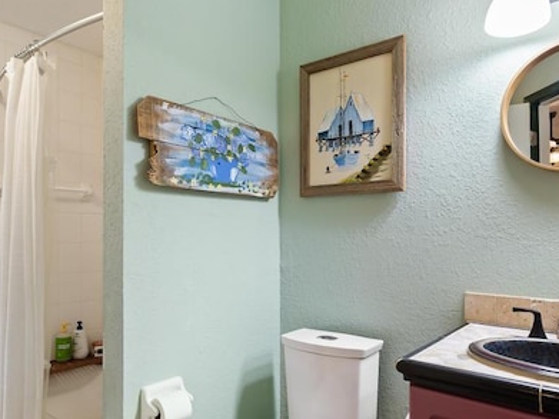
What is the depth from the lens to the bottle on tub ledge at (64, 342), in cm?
252.5
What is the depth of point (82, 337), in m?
2.596
